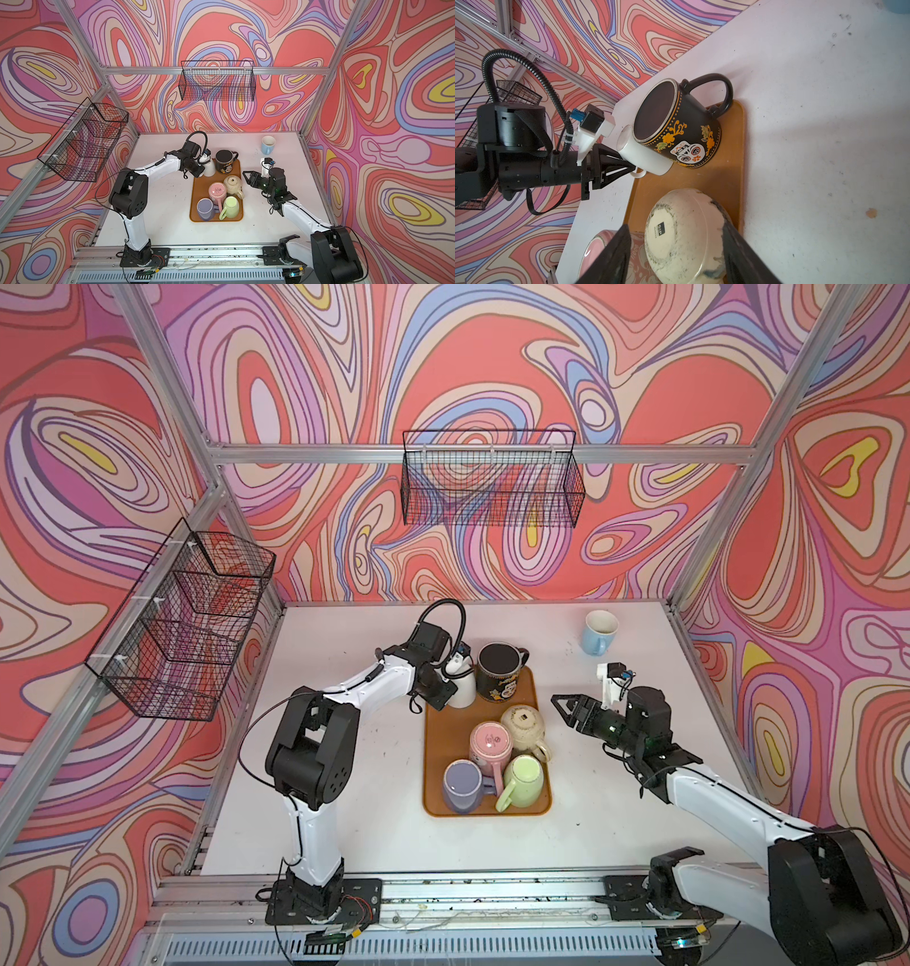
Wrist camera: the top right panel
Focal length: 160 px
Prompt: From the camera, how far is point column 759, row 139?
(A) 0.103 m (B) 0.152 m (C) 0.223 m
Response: C

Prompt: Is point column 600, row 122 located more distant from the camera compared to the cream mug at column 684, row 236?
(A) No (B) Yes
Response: B

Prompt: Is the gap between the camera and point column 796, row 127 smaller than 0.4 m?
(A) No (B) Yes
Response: B

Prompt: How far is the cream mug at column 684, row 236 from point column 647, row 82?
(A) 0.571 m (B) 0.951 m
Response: A

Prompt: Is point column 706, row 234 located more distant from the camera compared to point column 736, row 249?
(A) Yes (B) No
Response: A

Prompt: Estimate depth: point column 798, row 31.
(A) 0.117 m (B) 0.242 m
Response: B

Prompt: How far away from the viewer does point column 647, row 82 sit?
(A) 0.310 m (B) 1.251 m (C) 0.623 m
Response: C

